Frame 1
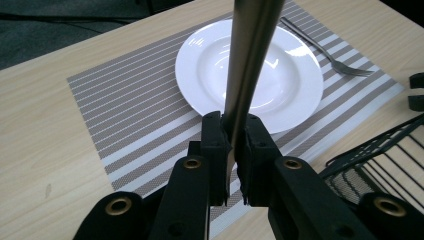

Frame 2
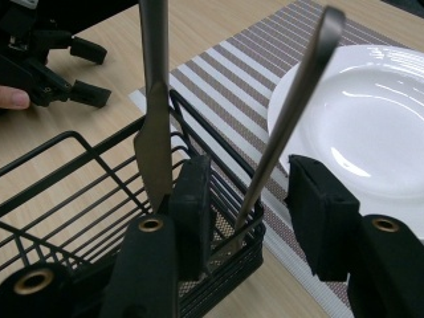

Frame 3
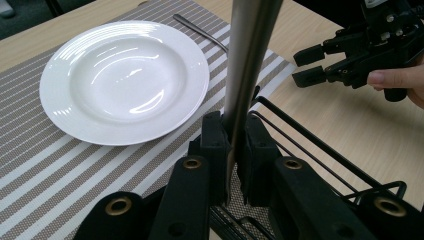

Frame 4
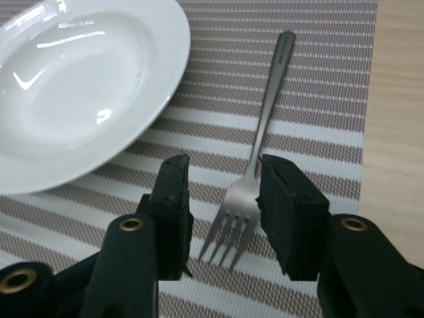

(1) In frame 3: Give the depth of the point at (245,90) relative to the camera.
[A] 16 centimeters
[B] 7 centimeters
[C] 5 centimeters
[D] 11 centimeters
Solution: [B]
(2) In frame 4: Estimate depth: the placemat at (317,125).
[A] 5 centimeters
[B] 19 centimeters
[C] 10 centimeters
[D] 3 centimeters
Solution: [B]
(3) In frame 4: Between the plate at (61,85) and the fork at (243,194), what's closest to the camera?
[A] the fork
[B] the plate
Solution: [A]
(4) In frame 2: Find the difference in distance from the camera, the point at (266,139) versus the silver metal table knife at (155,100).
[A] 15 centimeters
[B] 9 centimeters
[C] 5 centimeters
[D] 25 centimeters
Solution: [A]
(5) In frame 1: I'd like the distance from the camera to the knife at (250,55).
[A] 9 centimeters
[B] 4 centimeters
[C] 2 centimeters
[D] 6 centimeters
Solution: [D]
